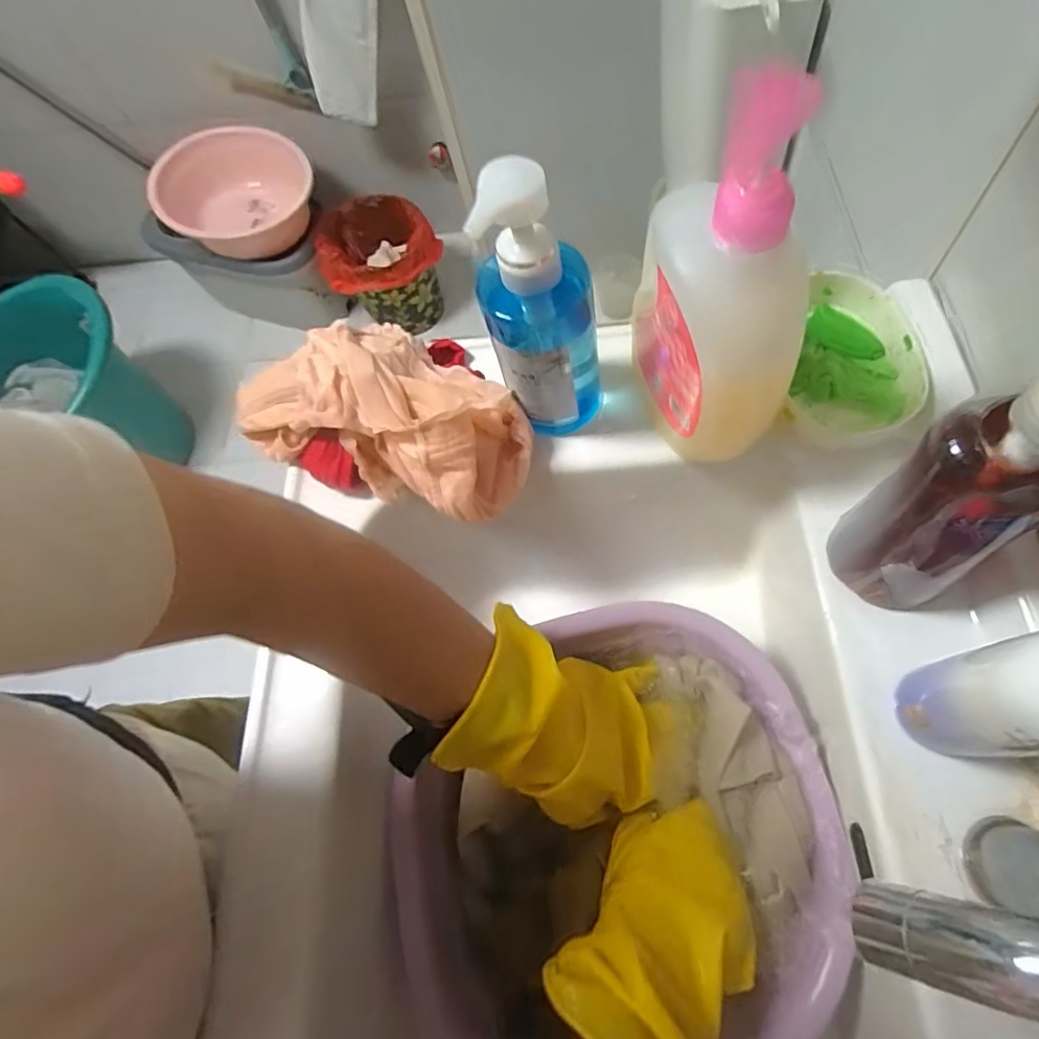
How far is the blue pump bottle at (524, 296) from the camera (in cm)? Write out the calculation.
Edges: (491, 161), (580, 429)
Actual size ~ 17.6 cm
Size in pixels = sqrt((580 - 491)**2 + (429 - 161)**2) = 282 px
Focal length ~ 580 px
Distance from the camera = focal length * actual size / size in pixels = 580 * 17.6 / 282 = 36.2 cm
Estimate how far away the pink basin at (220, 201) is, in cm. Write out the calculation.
Edges: (146, 192), (312, 192)
Actual size ~ 40.9 cm
Size in pixels = 312 - 146 = 166 px
Distance from the camera = focal length * actual size / size in pixels = 580 * 40.9 / 166 = 142.9 cm
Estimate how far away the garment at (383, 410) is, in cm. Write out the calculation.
Edges: (243, 383), (523, 486)
Actual size ~ 20.7 cm
Size in pixels = sqrt((523 - 243)**2 + (486 - 383)**2) = 298 px
Distance from the camera = focal length * actual size / size in pixels = 580 * 20.7 / 298 = 40.3 cm
